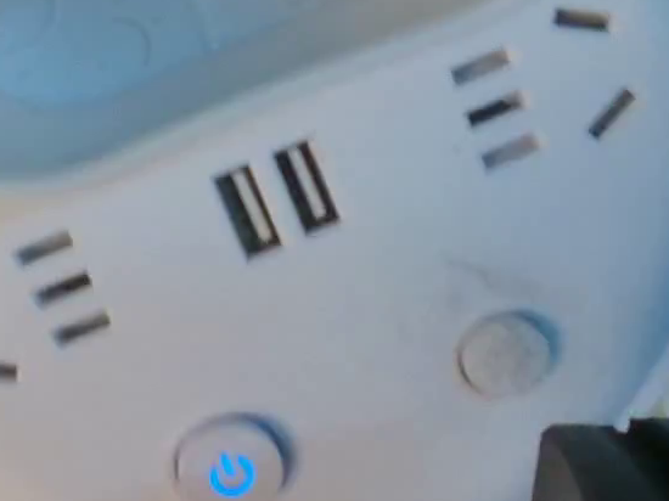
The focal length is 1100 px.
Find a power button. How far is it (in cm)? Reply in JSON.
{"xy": [229, 451], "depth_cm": 15.3}
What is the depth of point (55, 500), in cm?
15.5
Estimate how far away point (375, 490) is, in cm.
15.8
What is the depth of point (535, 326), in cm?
15.3
